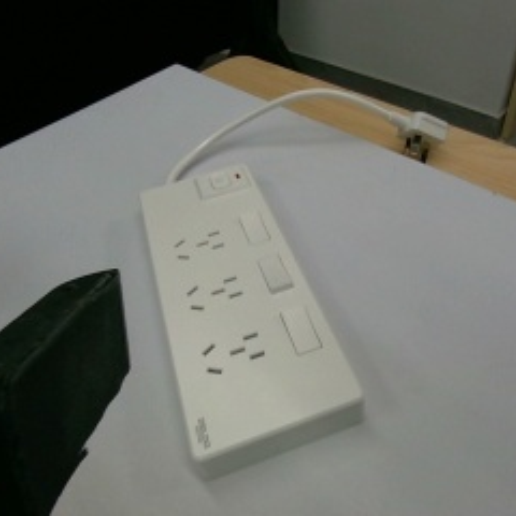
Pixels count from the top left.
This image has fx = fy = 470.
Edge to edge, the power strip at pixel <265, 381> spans 3.3 inches.
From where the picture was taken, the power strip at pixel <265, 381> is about 9.1 inches away.
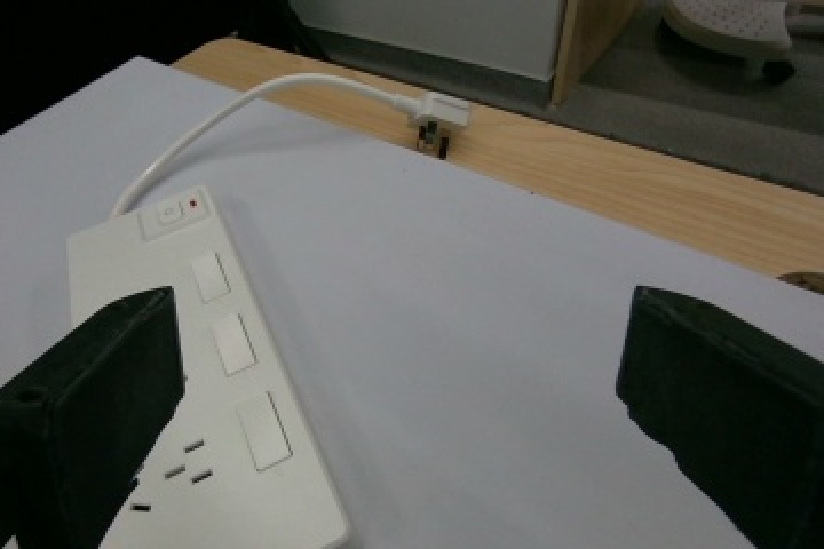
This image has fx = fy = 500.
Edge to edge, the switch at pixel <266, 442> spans 0.5 inches.
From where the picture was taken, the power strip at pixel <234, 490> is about 6.9 inches away.
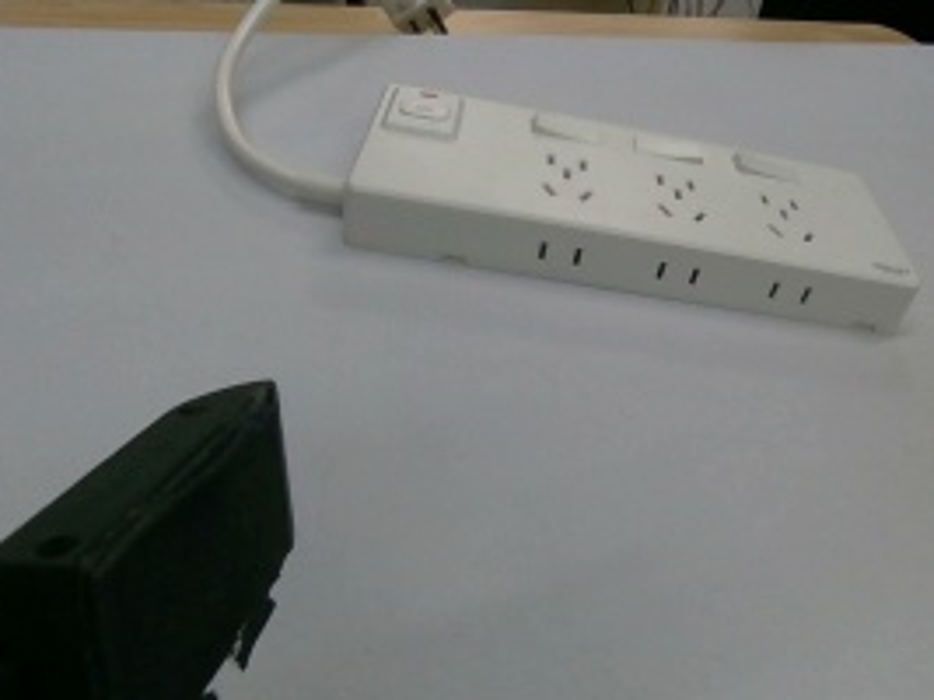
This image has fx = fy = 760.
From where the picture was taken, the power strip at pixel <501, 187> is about 10.9 inches away.
